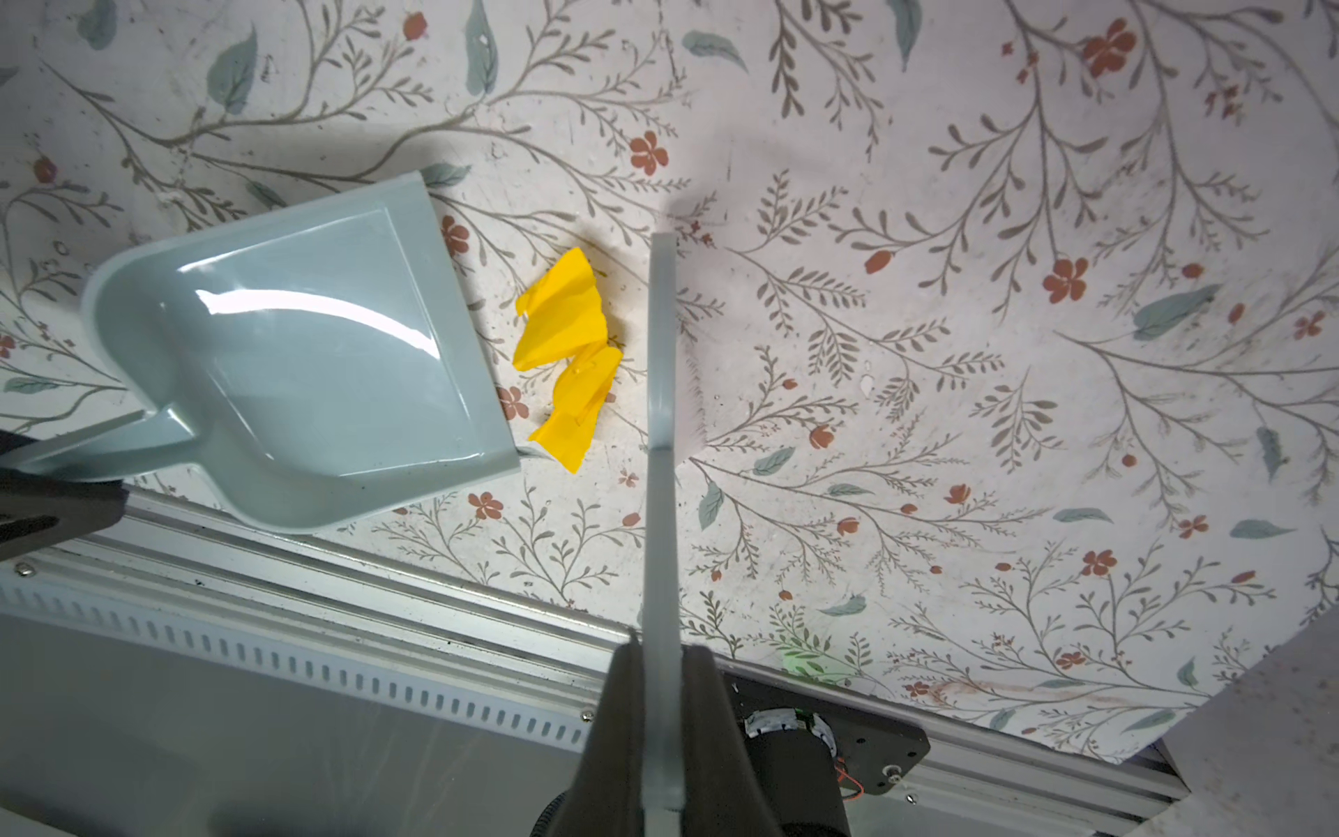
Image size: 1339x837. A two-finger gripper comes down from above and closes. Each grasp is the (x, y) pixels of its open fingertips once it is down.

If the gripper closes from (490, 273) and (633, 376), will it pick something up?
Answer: No

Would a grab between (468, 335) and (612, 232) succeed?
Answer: No

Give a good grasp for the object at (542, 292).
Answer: [[473, 355], [671, 361]]

